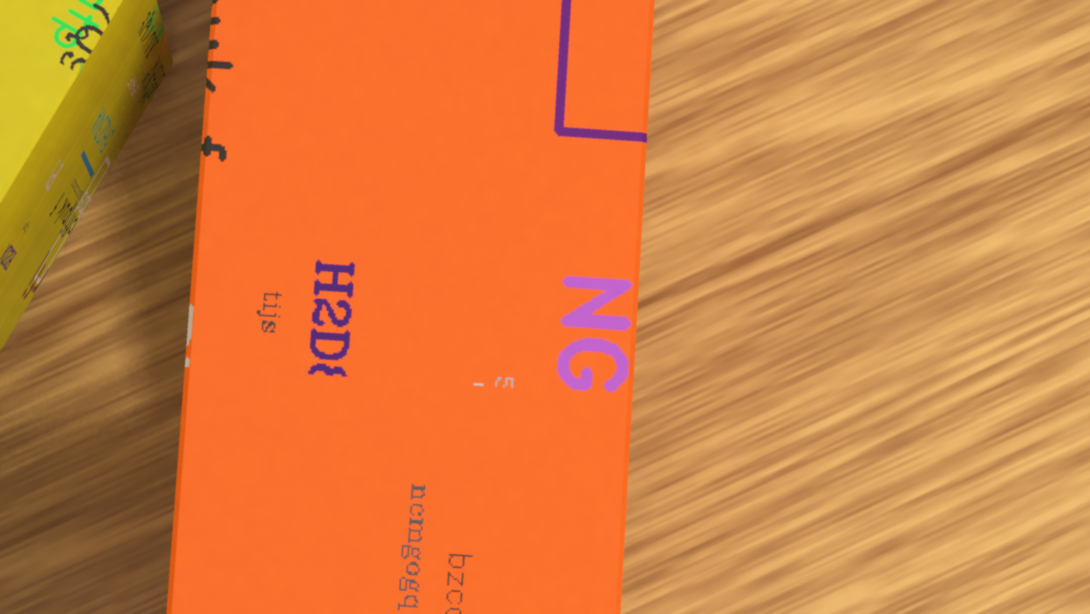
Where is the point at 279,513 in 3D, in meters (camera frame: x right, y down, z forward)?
(-0.039, 0.031, 0.502)

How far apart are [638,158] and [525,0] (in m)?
0.030

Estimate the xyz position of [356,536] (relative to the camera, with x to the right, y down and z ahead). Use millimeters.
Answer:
(-28, 34, 502)

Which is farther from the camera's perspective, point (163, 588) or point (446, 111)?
point (163, 588)

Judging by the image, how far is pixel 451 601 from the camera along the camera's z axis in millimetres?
501

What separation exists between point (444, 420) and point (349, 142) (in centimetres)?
4.4

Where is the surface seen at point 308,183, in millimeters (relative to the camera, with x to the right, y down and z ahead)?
(-36, -19, 509)

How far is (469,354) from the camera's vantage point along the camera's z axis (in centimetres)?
50.6

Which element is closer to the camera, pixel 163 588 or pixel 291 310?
pixel 291 310

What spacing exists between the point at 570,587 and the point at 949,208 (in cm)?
12.6

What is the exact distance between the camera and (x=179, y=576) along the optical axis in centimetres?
50.0

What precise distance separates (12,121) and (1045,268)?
18.8 centimetres

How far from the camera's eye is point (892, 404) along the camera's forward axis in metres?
0.587

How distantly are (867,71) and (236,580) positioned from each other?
162 millimetres

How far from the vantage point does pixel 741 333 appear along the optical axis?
58.7 centimetres

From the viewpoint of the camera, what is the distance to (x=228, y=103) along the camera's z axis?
51.0cm

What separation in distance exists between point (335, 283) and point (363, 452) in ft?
0.085

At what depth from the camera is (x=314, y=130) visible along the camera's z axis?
1.673 feet

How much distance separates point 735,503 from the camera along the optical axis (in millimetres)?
583

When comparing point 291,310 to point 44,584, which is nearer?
point 291,310

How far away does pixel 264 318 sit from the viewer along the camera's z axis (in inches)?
19.90
